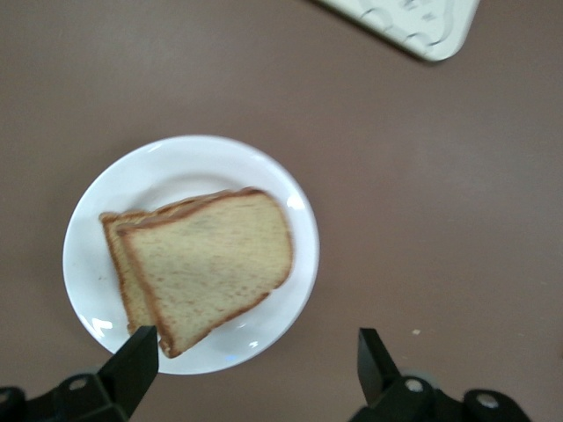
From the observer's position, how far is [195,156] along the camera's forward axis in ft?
0.982

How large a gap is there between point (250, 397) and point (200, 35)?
38.3cm

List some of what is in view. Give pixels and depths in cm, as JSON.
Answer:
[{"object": "slice", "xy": [211, 264], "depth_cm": 29.0}]

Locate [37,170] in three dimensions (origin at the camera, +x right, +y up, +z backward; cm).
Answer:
(-21.2, 3.6, -29.0)

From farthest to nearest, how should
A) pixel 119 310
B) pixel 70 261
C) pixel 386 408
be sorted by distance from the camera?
pixel 119 310 > pixel 70 261 > pixel 386 408

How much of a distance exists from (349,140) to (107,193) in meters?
0.243

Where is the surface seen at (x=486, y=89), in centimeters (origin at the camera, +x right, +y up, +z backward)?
(24.6, 14.9, -40.8)

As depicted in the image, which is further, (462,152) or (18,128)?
(462,152)

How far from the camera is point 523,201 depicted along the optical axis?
17.94 inches

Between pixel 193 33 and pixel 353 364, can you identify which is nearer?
pixel 193 33

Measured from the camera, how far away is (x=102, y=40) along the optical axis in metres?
0.288

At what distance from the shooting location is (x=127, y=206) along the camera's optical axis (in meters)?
0.296

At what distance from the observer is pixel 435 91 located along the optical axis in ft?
1.277

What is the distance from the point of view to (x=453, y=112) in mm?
400

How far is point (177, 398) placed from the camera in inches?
14.25

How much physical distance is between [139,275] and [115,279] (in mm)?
33

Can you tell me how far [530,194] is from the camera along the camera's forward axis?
457mm

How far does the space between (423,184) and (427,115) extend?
0.079 meters
